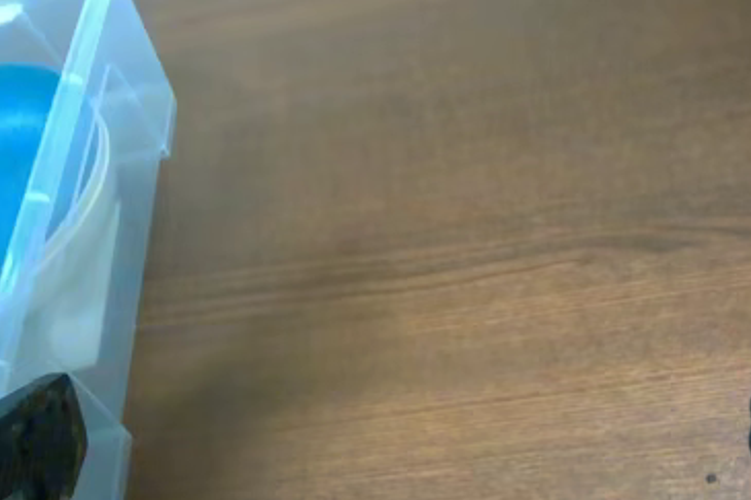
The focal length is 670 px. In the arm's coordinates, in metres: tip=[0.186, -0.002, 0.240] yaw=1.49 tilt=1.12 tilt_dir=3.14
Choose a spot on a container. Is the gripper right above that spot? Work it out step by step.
Container: pixel (81, 291)
Spot straight below the gripper: below the image
Error right in the image ≈ -0.235 m
Error up in the image ≈ 0.163 m
Image right, in the arm's axes = (cos(yaw), sin(yaw)) = (cos(1.49), sin(1.49)) = (0.081, 0.997)
Image up, in the arm's axes = (-sin(yaw), cos(yaw)) = (-0.997, 0.081)
Move = error right × image right + error up × image up = -0.235 × (0.081, 0.997) + 0.163 × (-0.997, 0.081) = (-0.182, -0.221) m
Goal = tip + move = (0.186, -0.002) + (-0.182, -0.221) = (0.004, -0.223) m
Length of the move = √((-0.182)² + (-0.221)²) = 0.286 m
Lined up (within 0.02 m)? 0.286 ≥ 0.02, so no
